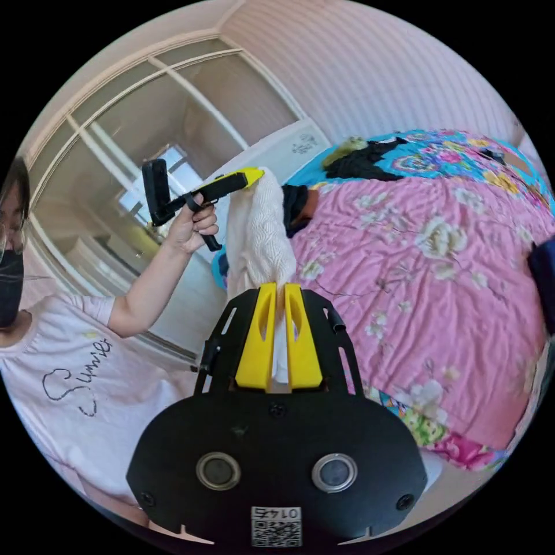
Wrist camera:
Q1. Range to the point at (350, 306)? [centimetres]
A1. Somewhere near 39.5 cm.

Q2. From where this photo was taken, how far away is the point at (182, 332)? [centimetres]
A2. Its depth is about 144.7 cm.

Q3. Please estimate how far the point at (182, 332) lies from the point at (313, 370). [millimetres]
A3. I get 1761 mm.

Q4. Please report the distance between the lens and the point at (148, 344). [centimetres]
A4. Depth: 121.0 cm.

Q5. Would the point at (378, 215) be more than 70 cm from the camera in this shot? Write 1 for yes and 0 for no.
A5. 0

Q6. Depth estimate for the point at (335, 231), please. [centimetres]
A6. The depth is 59.8 cm.

